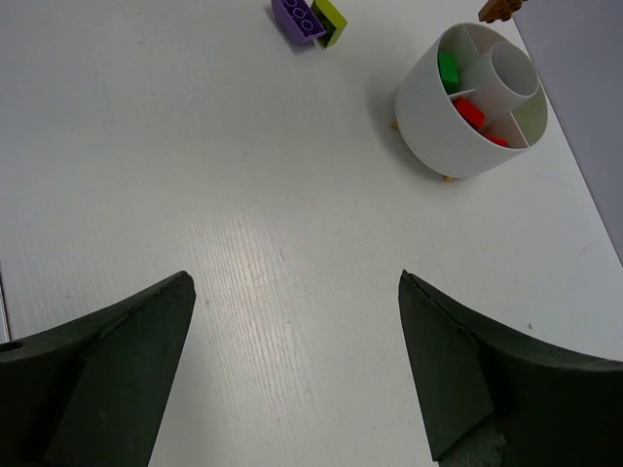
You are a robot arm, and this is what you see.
How far ahead of your fingertips is the purple block at pixel x=302, y=24, counting only the way the gripper faces?
1: 29.7 in
2: 9.5 in
3: 20.3 in
4: 13.9 in
4
The lego at pixel x=449, y=70 — depth?
1: 14.5 in
2: 9.8 in
1
hand lined up w/ the purple block at pixel x=302, y=24 to within 0.9 in?
1: No
2: Yes
1
How far left or right of the fingertips is the lego at pixel x=449, y=70?
1: 5.5 in to the right
2: 5.5 in to the left
1
